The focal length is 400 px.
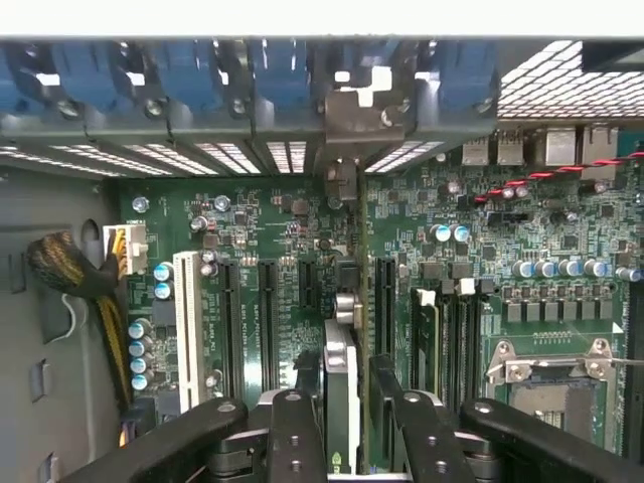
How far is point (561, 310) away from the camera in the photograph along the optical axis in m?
0.215

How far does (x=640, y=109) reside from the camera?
0.160 m

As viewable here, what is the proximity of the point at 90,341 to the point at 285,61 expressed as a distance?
16.6 cm

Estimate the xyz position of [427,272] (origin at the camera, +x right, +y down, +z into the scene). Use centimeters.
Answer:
(5.6, 1.4, 20.9)

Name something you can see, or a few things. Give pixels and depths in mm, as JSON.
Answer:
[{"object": "green motherboard", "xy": [262, 226], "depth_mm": 208}, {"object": "gpu", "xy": [342, 378], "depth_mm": 144}, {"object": "blue slot latches", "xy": [181, 71], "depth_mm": 82}, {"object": "processor socket", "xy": [548, 378], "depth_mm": 219}]

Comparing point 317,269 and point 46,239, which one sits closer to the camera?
point 46,239

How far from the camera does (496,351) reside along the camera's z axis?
218 mm

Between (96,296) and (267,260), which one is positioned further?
(267,260)

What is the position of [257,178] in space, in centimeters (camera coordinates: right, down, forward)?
(-3.3, -3.5, 20.7)

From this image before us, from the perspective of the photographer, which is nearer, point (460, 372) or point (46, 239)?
point (46, 239)

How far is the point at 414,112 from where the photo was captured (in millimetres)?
101

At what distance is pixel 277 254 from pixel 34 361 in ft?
0.368

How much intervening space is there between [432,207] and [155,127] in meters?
0.152

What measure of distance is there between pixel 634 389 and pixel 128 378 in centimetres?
27.9

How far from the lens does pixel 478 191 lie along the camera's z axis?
0.694 feet

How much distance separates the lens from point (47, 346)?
6.11 inches

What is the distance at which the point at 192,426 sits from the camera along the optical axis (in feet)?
0.298

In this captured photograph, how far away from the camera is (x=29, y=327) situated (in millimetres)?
146
